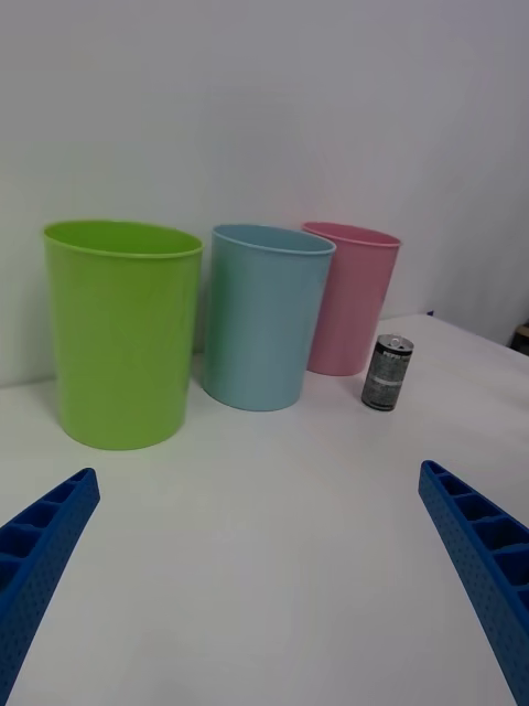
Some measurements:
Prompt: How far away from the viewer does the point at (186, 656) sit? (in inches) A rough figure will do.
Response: 11 in or so.

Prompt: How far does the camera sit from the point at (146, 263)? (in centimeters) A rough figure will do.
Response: I'd say 38 cm.

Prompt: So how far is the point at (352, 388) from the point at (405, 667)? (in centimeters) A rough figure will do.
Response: 41 cm or so.

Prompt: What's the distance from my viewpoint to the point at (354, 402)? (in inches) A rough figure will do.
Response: It's about 25 in away.

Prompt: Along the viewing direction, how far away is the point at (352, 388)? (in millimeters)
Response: It's about 664 mm away.

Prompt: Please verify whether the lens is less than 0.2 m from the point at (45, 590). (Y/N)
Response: Y

